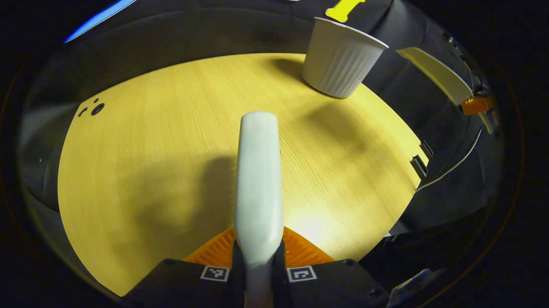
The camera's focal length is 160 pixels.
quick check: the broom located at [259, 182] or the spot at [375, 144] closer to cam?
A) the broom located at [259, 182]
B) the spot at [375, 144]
A) the broom located at [259, 182]
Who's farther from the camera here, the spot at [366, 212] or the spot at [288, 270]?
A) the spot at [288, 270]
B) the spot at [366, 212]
B) the spot at [366, 212]
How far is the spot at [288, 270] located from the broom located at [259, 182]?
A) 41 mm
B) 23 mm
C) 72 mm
C) 72 mm
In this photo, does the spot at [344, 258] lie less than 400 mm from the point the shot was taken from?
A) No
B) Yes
B) Yes
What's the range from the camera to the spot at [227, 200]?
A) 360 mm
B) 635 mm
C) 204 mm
C) 204 mm
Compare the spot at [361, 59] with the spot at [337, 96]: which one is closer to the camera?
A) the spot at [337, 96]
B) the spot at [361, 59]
B) the spot at [361, 59]
